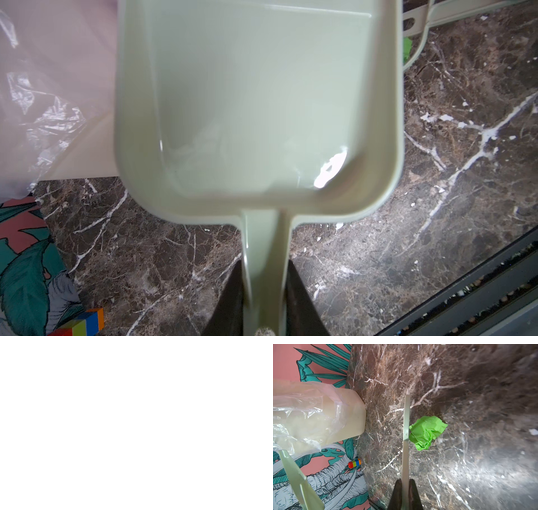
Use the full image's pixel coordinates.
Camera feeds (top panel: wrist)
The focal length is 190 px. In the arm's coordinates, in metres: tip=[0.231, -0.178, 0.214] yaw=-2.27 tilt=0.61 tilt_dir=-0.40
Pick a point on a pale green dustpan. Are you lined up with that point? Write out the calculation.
Pale green dustpan: pixel (255, 101)
Spot straight below the gripper: (262, 271)
Gap right in the picture ~ 0.000 m
Gap up in the picture ~ 0.078 m
Picture right, in the arm's axes = (cos(yaw), sin(yaw)) = (cos(-2.27), sin(-2.27)) = (-0.644, -0.765)
Picture up, in the arm's axes = (-sin(yaw), cos(yaw)) = (0.765, -0.644)
Move = gap right * picture right + gap up * picture up = 0.000 * (-0.644, -0.765) + 0.078 * (0.765, -0.644) = (0.060, -0.050) m
Target = tip + move = (0.231, -0.178) + (0.060, -0.050) = (0.291, -0.228) m
Distance to move = sqrt(0.060**2 + (-0.050)**2) = 0.078 m
Lined up (within 0.02 m)? 0.078 >= 0.02, so no
